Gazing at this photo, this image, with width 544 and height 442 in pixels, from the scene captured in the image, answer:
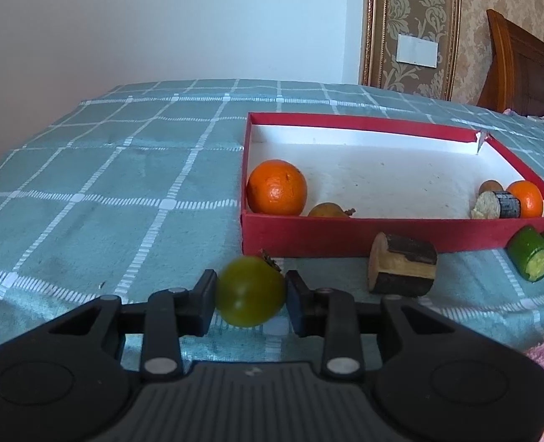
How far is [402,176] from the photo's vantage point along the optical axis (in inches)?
11.32

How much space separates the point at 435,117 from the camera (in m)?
0.483

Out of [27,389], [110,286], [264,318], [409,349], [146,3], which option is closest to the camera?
[27,389]

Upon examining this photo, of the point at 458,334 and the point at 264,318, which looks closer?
the point at 458,334

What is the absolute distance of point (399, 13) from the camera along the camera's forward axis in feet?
2.328

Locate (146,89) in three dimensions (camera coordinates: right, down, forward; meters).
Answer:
(-0.257, -0.270, 0.567)

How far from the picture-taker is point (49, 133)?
361mm

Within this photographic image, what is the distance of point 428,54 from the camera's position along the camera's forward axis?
2.653 feet

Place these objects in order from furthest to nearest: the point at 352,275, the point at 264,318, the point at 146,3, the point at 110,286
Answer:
the point at 146,3
the point at 352,275
the point at 110,286
the point at 264,318

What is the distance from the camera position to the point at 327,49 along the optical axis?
0.816 metres

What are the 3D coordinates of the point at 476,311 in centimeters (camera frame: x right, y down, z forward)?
(12.6, 5.7, 15.6)

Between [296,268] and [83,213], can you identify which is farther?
[83,213]

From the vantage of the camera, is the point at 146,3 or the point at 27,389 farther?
the point at 146,3

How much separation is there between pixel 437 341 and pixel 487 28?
1.376 m

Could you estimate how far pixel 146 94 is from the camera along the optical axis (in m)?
0.505

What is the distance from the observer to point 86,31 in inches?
23.89

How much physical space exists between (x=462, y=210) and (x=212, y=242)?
21.9 centimetres

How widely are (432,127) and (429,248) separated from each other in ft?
0.803

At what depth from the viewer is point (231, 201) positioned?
9.53 inches

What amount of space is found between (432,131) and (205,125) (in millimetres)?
288

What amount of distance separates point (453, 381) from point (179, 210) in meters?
0.215

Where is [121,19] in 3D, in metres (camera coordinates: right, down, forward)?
(-0.389, -0.525, 0.623)

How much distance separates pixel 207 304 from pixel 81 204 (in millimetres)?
187
